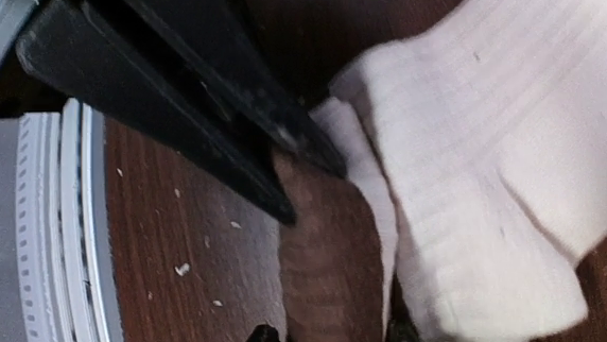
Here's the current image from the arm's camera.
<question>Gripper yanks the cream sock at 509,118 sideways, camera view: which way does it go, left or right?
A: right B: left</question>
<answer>B</answer>
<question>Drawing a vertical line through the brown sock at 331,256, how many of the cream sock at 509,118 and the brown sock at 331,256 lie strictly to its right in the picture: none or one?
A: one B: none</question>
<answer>A</answer>
